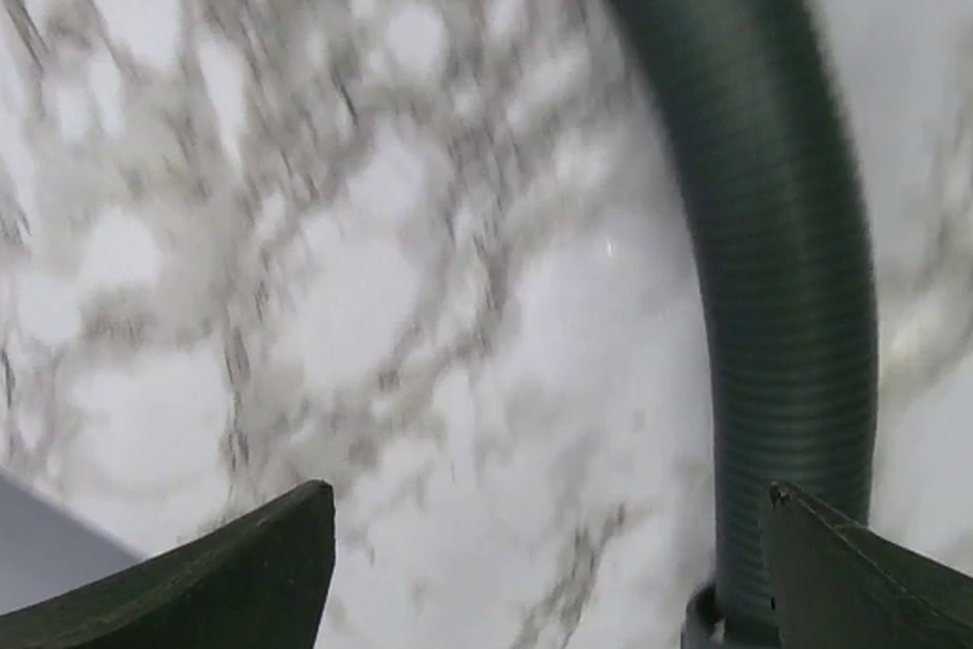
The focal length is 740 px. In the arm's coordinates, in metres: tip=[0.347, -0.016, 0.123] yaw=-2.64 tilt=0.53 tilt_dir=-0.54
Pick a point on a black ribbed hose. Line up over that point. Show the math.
Black ribbed hose: pixel (715, 17)
Going straight down, the gripper lands at: (654, 335)
Offset right in the picture ≈ 0.020 m
Offset up in the picture ≈ 0.090 m
Picture right, in the arm's axes = (cos(yaw), sin(yaw)) = (cos(-2.64), sin(-2.64)) = (-0.877, -0.481)
Picture up, in the arm's axes = (-sin(yaw), cos(yaw)) = (0.481, -0.877)
Move = offset right × picture right + offset up × picture up = 0.020 × (-0.877, -0.481) + 0.090 × (0.481, -0.877) = (0.026, -0.089) m
New position = tip + move = (0.347, -0.016) + (0.026, -0.089) = (0.373, -0.105) m
Length of the move = √(0.026² + (-0.089)²) = 0.093 m
Lined up before the move (within 0.02 m)? 0.093 ≥ 0.02, so no
